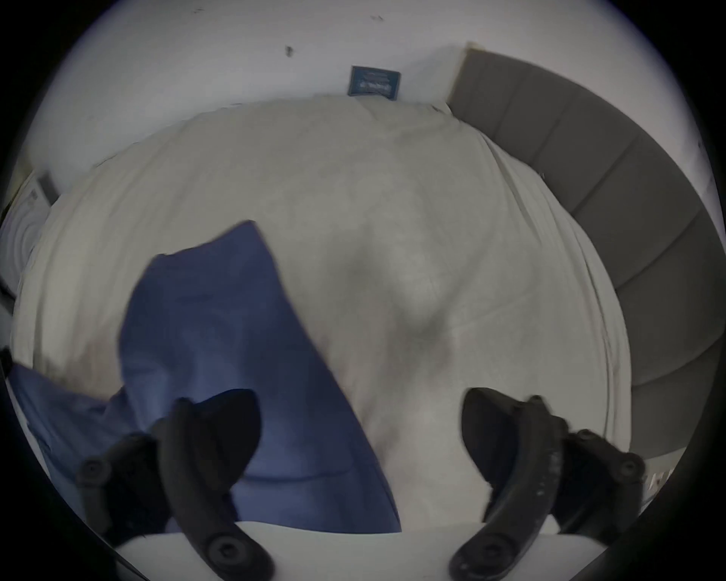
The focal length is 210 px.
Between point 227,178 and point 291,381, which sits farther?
point 227,178

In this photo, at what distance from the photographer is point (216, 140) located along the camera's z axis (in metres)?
0.23

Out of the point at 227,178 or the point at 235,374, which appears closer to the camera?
the point at 235,374

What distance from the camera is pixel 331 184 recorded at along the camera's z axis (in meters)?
0.20

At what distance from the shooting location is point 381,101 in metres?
0.42

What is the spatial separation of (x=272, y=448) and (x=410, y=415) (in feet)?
0.29

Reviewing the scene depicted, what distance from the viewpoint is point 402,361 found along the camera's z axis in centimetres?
13.5

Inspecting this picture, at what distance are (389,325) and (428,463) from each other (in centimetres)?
10.1

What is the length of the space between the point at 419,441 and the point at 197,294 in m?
0.18

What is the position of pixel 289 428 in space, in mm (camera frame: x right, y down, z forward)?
(-44, 81, 105)

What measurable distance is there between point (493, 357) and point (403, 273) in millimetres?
99

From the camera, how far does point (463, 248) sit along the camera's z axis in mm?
184

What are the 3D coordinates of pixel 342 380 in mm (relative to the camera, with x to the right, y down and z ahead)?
(-13, 55, 125)

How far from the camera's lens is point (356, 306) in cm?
14.7

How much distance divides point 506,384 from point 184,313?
0.818 feet

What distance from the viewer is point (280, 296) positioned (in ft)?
0.46

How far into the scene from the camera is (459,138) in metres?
0.33

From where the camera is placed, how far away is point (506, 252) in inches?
7.56

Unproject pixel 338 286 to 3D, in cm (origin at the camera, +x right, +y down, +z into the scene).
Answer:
(-1.7, -0.4, 15.1)

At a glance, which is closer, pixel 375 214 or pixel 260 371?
pixel 260 371

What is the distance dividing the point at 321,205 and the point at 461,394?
192 millimetres
